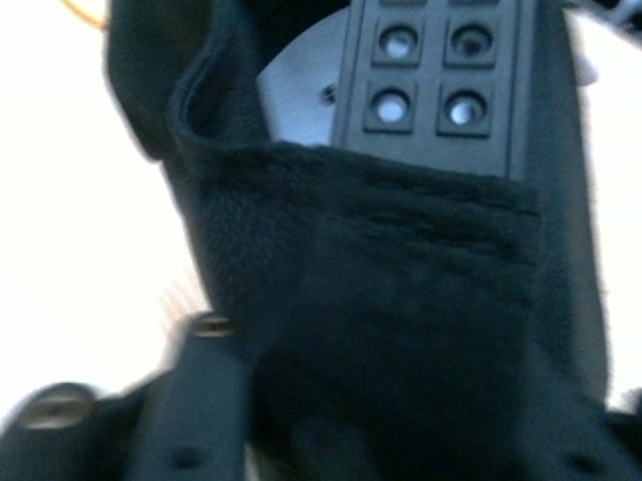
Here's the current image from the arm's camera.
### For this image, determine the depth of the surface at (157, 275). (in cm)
17.3

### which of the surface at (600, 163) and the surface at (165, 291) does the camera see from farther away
surface at (600, 163)

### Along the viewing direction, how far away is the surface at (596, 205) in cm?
26.2

